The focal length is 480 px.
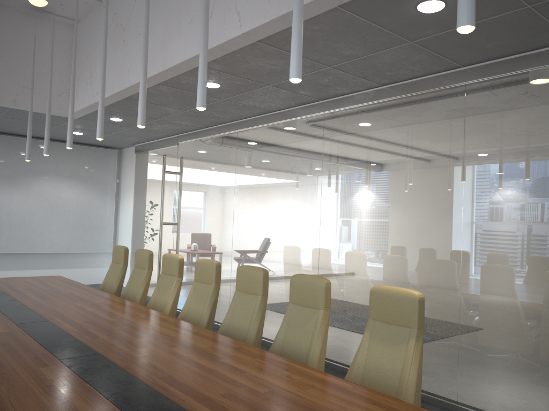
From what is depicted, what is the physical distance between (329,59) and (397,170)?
1.53 metres

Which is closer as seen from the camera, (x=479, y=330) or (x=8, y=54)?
(x=479, y=330)

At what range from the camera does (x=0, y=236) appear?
9903mm

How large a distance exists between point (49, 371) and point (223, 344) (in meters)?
1.23

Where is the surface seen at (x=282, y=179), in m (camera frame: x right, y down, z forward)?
(0.11, -0.39, 6.99)

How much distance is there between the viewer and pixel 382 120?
566 centimetres

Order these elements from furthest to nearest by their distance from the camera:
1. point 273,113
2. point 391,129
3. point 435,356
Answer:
point 273,113
point 391,129
point 435,356

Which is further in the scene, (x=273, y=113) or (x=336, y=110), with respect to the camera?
(x=273, y=113)

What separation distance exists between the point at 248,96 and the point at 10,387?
15.2ft

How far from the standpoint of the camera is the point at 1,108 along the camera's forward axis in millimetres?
7689

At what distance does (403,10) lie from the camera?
3.66 meters

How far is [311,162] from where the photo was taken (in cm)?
654

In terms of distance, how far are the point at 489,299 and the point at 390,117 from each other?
2.29m

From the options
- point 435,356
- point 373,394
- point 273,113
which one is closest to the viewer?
point 373,394

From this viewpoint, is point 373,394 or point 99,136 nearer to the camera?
point 373,394

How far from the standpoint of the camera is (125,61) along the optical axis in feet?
20.3

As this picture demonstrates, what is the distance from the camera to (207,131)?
8.59 meters

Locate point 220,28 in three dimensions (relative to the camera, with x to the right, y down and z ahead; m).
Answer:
(-0.51, -1.67, 4.46)

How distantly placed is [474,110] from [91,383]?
4.20 m

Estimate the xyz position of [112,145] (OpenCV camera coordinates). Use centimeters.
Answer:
(-380, -141, 1114)

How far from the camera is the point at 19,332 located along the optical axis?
3.73 m

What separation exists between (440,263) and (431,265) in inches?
4.2

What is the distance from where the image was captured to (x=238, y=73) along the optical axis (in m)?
5.36
